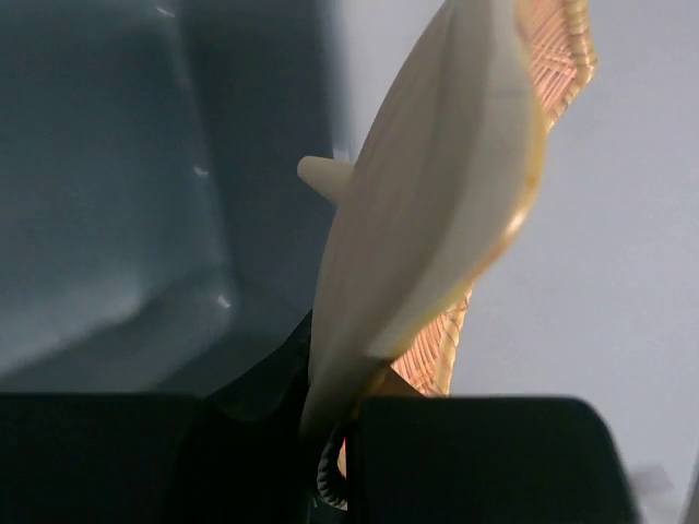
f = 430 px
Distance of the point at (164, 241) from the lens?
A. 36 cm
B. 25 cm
A.
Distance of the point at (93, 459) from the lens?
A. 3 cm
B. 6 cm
A.
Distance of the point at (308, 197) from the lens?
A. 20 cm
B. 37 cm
B.
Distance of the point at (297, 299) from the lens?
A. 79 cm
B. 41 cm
B.
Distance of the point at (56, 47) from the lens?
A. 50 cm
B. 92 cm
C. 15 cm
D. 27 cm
D.
